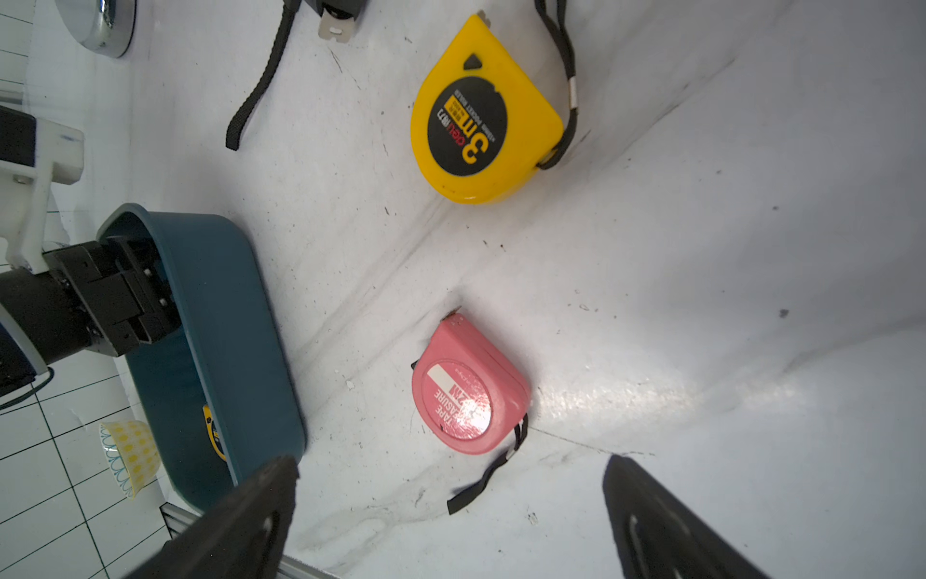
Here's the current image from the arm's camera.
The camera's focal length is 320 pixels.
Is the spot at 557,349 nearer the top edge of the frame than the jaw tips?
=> yes
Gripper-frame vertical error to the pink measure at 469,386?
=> 26 mm down
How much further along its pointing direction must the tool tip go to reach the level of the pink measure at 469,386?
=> 64 mm
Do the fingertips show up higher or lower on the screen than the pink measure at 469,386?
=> lower
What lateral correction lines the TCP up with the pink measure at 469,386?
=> 9 mm right
